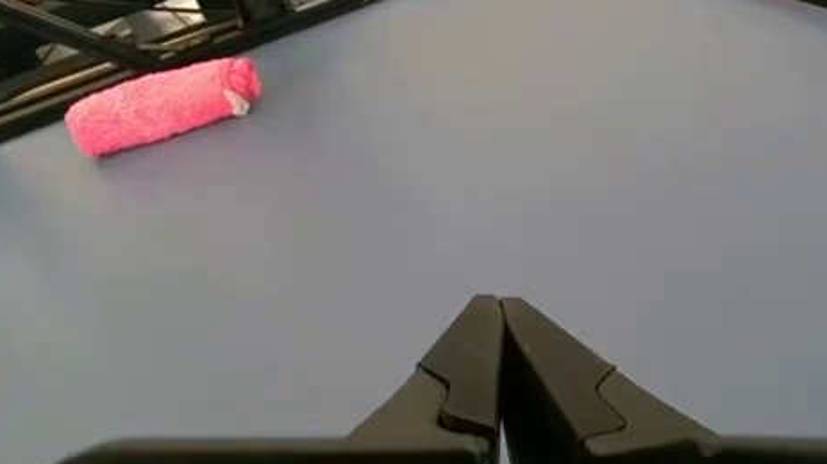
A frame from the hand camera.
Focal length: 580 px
For my lab report, what is the width of the pink towel near (x=172, y=102)? Reply in plain English. Answer: Close to 5.7 cm.
Sanity check: how long is the pink towel near (x=172, y=102) really? Reply in plain English. Answer: Estimated 16.8 cm.
